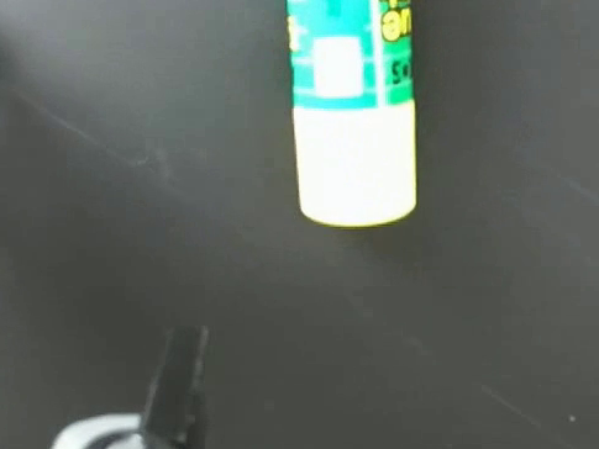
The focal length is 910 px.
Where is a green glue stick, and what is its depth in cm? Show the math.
Position in the image: (352, 137)
Opposite edges: (288, 20), (410, 16)
Size in the image = √((410 − 288)² + (20 − 16)²) = 122 px
Real size ≈ 2.9 cm
Distance from the camera = focal length × real size / size in the image = 910 × 2.9 / 122 = 21.6 cm
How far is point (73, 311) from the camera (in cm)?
27.5
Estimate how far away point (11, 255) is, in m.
0.270
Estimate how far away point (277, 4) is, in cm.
24.2
